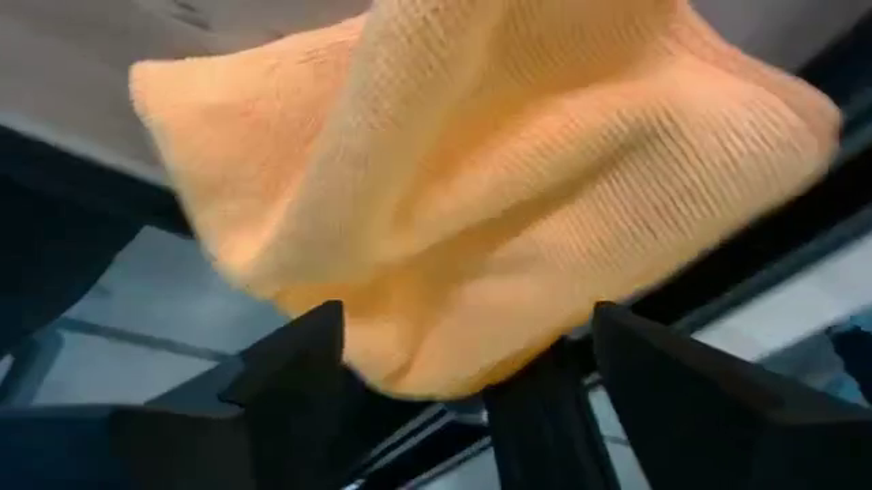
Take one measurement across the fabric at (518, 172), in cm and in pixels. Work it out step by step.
Real span ≈ 15.9 cm
Opposite edges: (210, 252), (820, 94)
Span in the image = √((820 − 210)² + (252 − 94)²) = 630 px
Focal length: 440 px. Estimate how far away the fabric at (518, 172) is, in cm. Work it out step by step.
Depth = focal length × real span / span in the image = 440 × 15.9 / 630 = 11.1 cm
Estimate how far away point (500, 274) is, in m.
0.14
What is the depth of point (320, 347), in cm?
8.6
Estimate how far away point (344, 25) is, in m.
0.11
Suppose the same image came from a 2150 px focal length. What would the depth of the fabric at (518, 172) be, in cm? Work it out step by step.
Depth = focal length × real span / span in the image = 2150 × 15.9 / 630 = 54.3 cm
